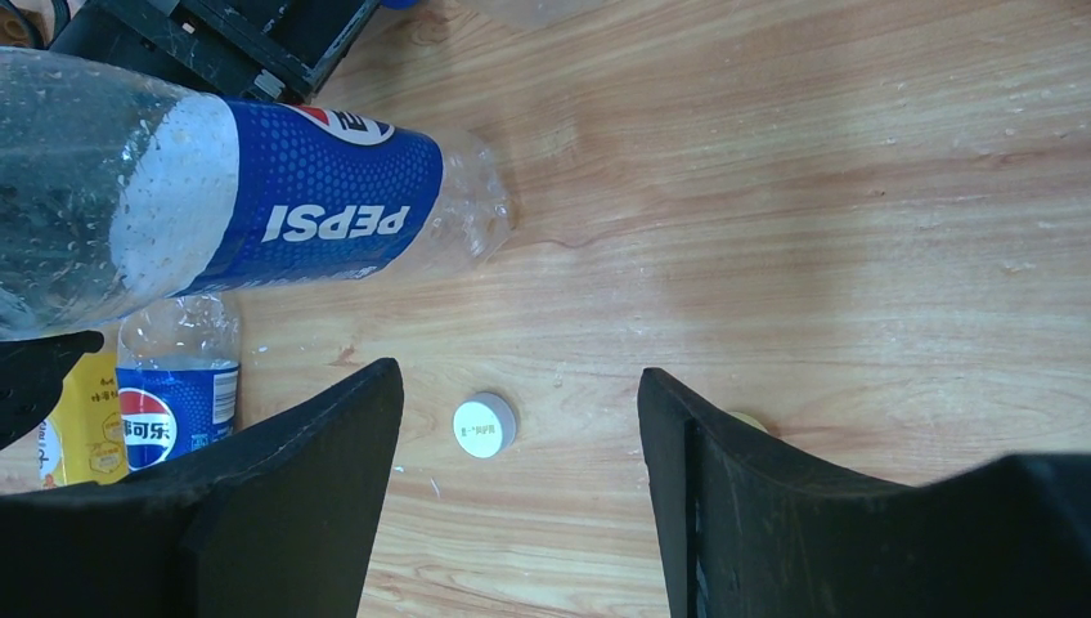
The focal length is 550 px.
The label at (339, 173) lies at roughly 15.5 centimetres from the camera.
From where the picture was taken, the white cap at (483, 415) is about 26.4 centimetres away.
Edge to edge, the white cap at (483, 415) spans 3.1 centimetres.
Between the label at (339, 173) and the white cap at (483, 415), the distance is 14.5 centimetres.
